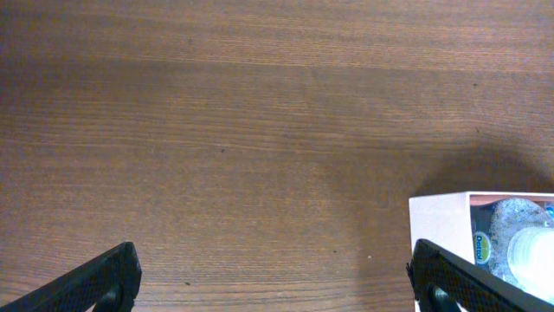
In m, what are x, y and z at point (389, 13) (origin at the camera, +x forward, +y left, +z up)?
(0.356, -0.143, 0.183)

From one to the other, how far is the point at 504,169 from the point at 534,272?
0.583 feet

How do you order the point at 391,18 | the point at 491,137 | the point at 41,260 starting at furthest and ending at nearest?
the point at 391,18 → the point at 491,137 → the point at 41,260

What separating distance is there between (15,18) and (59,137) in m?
0.171

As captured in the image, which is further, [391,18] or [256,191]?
[391,18]

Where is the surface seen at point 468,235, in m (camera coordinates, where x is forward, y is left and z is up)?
(0.211, -0.145, -0.060)

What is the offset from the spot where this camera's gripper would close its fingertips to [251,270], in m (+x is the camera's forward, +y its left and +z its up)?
(0.193, 0.026, -0.083)

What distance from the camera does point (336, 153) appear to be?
0.315 metres

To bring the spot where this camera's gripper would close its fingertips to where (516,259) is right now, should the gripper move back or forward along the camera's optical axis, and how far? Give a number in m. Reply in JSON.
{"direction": "forward", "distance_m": 0.089}

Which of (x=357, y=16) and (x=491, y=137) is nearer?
(x=491, y=137)

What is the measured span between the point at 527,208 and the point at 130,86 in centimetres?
39.6

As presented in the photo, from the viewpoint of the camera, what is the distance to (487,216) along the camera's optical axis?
20.9 centimetres

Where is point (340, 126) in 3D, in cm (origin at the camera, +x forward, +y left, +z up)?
(32.2, -7.2, 3.4)

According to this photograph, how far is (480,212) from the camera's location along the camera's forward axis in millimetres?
213

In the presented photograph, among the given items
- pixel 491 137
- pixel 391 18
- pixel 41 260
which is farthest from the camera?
pixel 391 18

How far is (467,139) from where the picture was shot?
0.322 metres

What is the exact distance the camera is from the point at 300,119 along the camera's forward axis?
0.323 meters

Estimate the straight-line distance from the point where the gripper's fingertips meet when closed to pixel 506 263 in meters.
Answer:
0.190

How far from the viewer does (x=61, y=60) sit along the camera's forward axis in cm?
33.4

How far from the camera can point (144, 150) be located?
312mm

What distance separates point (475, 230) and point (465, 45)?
25.1cm

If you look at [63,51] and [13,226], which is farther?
[63,51]

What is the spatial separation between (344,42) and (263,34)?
0.327 ft

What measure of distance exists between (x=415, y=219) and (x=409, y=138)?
92 millimetres

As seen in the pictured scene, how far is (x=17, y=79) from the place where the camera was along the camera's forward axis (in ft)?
1.075

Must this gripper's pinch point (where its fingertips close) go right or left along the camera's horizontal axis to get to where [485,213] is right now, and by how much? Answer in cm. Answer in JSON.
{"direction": "right", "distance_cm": 15.8}

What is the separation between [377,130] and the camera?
322 mm
